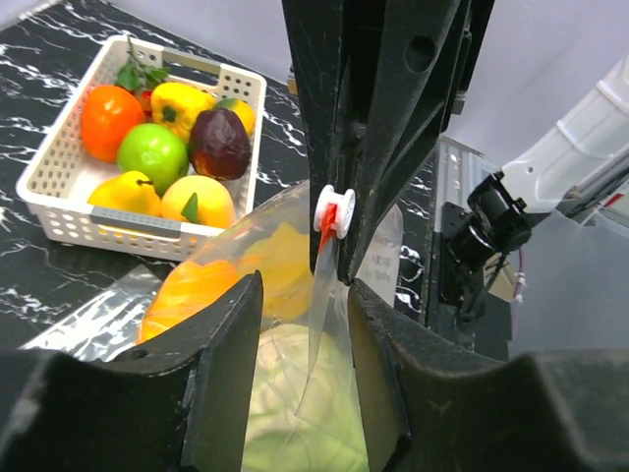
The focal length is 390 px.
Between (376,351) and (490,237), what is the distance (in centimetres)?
46.8

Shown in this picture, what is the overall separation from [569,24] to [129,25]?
2.355 feet

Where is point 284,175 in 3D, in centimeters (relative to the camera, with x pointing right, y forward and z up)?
(-3.4, 56.8, 9.3)

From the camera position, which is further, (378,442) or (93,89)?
(93,89)

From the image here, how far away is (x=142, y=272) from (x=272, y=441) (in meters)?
0.29

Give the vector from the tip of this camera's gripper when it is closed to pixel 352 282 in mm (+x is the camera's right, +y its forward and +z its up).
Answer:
(18, -14, 3)

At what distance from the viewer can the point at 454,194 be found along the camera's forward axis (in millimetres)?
676

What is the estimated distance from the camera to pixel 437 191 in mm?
665

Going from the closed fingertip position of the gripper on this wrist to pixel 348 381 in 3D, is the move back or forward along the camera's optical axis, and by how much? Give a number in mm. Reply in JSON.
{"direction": "forward", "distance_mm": 33}

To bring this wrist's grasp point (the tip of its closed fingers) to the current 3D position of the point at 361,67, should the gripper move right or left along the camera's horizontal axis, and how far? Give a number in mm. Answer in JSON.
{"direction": "right", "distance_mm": 22}

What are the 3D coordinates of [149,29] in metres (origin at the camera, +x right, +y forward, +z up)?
(-0.280, 0.677, 0.373)

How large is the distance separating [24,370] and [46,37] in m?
0.73

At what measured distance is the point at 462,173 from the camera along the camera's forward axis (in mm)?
722

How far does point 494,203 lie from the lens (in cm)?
47.9

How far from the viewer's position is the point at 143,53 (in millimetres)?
513

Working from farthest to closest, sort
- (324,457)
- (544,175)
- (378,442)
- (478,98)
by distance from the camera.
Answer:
(478,98)
(544,175)
(324,457)
(378,442)

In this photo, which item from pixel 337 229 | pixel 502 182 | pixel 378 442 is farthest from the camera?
pixel 502 182

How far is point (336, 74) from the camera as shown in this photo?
11.8cm

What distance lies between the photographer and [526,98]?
67.6 centimetres

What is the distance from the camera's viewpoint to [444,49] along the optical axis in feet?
0.41

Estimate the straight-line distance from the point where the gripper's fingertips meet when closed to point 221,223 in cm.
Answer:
27.1

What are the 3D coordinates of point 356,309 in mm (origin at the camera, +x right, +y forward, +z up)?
(16, 128, -23)

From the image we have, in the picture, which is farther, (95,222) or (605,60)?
(605,60)

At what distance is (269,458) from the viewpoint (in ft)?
0.58

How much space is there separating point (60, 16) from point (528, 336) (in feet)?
2.86

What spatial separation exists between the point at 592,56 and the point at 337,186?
0.70m

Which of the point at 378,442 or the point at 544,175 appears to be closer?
the point at 378,442
